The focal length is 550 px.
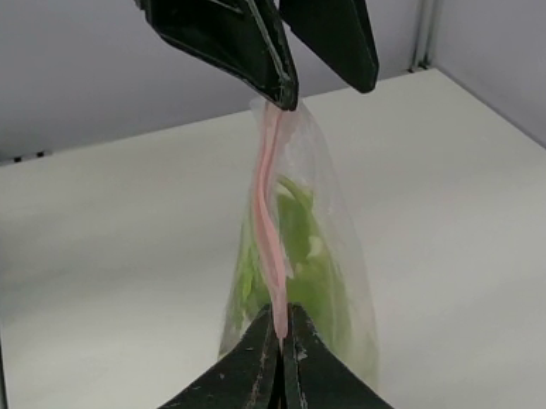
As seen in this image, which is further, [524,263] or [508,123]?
[508,123]

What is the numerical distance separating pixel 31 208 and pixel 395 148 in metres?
0.466

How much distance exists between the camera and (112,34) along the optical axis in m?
0.763

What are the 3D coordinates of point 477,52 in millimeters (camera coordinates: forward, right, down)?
(870, 322, -238)

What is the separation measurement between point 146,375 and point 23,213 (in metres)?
0.284

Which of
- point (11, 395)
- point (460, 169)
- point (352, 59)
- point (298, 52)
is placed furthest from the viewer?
point (298, 52)

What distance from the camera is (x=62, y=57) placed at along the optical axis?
75.4 cm

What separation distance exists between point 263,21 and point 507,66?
2.395 feet

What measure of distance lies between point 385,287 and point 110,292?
0.918 ft

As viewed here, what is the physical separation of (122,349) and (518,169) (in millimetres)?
538

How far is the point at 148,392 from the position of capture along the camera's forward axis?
1.550ft

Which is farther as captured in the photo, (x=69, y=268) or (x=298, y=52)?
(x=298, y=52)

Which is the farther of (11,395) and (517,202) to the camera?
(517,202)

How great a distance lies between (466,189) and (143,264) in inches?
15.69

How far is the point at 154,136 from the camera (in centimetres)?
77.7

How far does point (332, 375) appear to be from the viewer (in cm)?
9.3

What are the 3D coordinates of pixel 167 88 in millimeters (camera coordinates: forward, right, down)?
(840, -156, -171)

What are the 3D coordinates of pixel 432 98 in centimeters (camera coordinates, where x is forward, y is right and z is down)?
(86.0, 24.8, -16.4)

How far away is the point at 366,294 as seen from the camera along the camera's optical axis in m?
0.537

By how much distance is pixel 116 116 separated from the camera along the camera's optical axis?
32.82 inches

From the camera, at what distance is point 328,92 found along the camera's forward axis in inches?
36.51

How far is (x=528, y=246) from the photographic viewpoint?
1.989ft

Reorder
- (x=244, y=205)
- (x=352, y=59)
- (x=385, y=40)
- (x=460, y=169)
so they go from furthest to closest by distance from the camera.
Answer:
1. (x=385, y=40)
2. (x=460, y=169)
3. (x=244, y=205)
4. (x=352, y=59)
